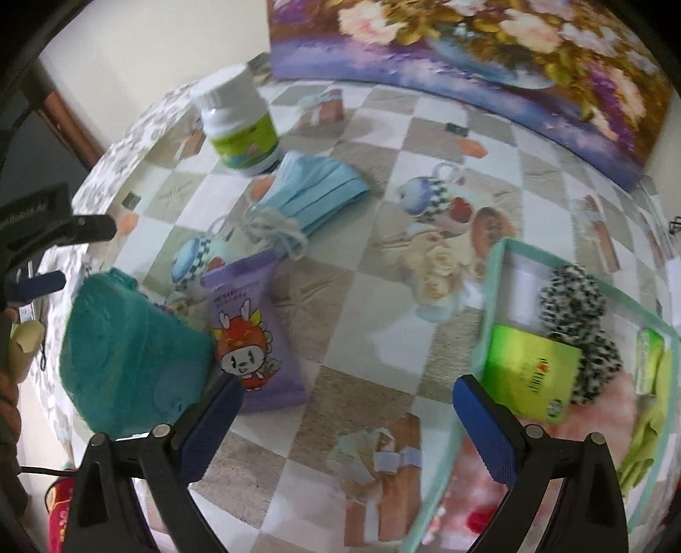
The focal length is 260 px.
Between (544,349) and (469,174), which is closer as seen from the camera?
(544,349)

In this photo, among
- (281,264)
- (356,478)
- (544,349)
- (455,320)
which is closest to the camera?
(544,349)

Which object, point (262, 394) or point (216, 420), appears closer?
point (216, 420)

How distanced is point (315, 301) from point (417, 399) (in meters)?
0.092

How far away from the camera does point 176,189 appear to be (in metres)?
0.227

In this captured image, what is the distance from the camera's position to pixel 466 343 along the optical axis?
0.521 ft

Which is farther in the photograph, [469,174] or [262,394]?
[469,174]

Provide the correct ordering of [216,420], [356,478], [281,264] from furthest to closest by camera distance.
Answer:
[281,264] → [356,478] → [216,420]

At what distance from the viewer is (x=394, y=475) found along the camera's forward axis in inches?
5.36

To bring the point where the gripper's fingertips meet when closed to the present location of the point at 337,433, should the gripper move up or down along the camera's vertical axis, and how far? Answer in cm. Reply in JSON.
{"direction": "down", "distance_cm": 4.7}

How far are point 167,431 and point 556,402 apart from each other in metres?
0.183

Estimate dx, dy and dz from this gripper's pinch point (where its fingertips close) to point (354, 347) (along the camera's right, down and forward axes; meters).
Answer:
(0.005, -0.006, 0.035)

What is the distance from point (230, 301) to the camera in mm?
159

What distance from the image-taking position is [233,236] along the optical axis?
20.0 centimetres

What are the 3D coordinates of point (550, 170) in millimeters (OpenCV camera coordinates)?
(231, -145, 200)

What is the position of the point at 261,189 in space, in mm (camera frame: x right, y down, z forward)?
(-76, -100, 214)

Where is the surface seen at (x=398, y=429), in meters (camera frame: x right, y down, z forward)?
(0.033, 0.081, 0.146)

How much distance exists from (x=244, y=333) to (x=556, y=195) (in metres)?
0.310

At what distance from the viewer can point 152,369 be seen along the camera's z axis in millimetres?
101

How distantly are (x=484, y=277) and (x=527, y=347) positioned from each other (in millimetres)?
67

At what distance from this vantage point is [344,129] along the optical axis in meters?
0.233

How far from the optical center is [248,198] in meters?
0.212

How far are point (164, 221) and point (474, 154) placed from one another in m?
0.323

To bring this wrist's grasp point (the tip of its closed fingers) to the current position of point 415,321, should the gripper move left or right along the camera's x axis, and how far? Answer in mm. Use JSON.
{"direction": "right", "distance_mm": 45}

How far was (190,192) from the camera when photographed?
224mm

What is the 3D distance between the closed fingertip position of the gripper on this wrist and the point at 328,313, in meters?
0.053

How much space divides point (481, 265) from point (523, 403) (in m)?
0.104
